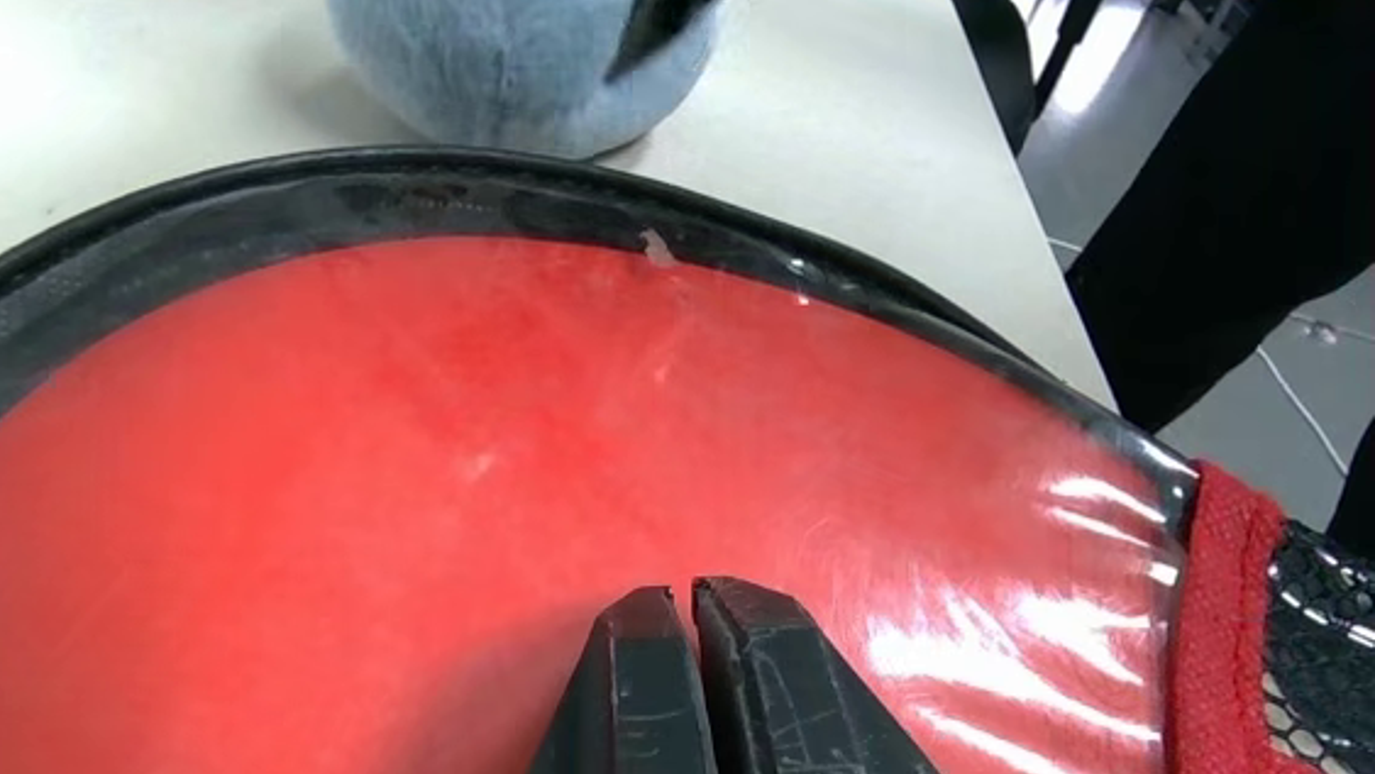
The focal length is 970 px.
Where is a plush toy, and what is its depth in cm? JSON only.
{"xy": [553, 35], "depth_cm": 16.9}
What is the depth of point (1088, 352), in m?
0.198
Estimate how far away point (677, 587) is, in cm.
11.7
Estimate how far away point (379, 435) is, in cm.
12.1
